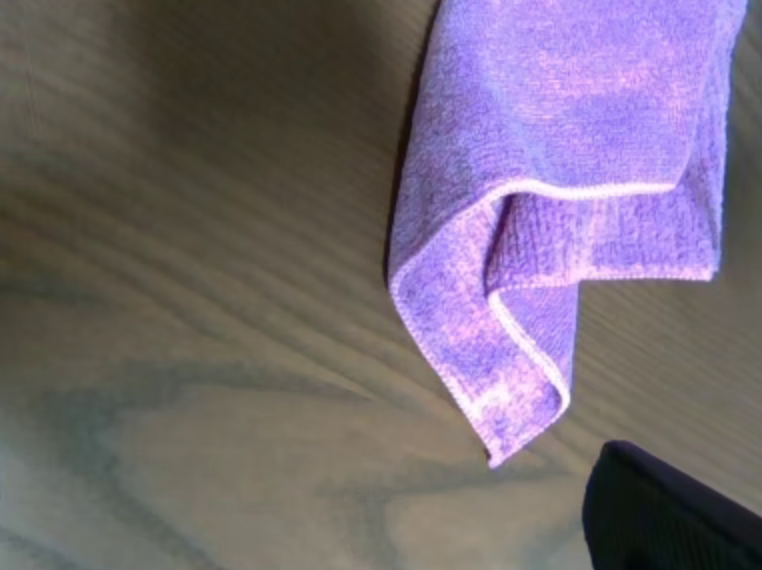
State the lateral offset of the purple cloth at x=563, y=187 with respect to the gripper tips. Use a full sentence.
The horizontal offset in the image from the tool tip to the purple cloth is 9.6 centimetres right.
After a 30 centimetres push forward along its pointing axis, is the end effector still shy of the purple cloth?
No.
